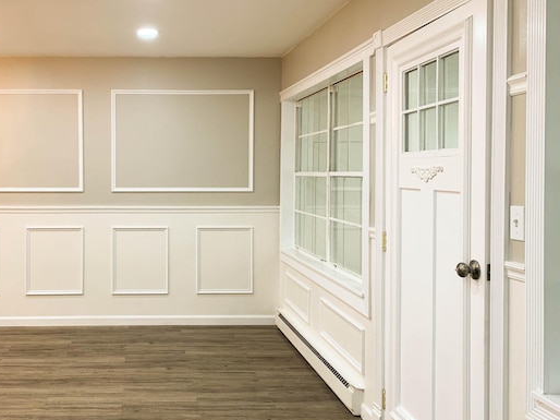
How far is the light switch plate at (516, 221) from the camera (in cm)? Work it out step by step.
Edges: (517, 205), (516, 241)
True size ~ 11.2 cm
Apparent size = sqrt((517 - 516)**2 + (241 - 205)**2) = 36 px
Focal length ~ 690 px
Depth = focal length * true size / apparent size = 690 * 11.2 / 36 = 214.7 cm
